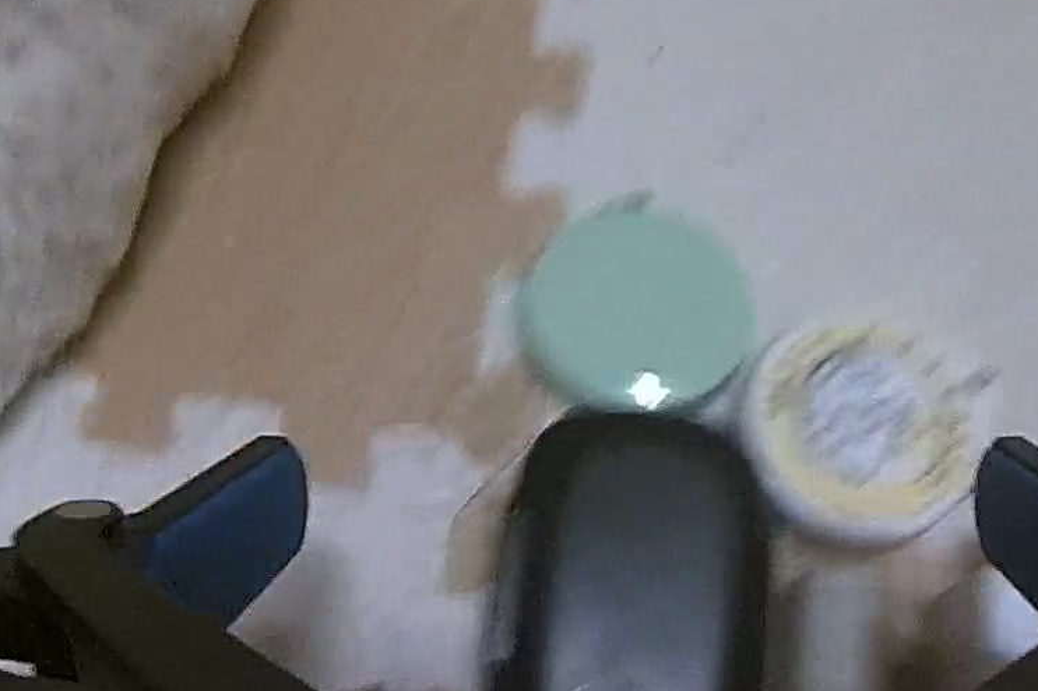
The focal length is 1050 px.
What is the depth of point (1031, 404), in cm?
23.1
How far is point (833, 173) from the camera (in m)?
0.262
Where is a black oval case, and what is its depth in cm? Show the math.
Location: (625, 568)
Edge pixels: (493, 571), (769, 581)
Span in the image = √((769 - 493)² + (581 - 571)²) = 276 px
True span ≈ 5.0 cm
Distance = focal length × true span / span in the image = 1050 × 5.0 / 276 = 19.0 cm
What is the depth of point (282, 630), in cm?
19.0
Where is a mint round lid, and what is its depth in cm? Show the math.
Location: (639, 324)
Edge pixels: (553, 236), (714, 397)
Span in the image = √((714 - 553)² + (397 - 236)²) = 228 px
True span ≈ 5.1 cm
Distance = focal length × true span / span in the image = 1050 × 5.1 / 228 = 23.5 cm
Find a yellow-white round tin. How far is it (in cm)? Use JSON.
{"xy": [862, 429], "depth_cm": 20.7}
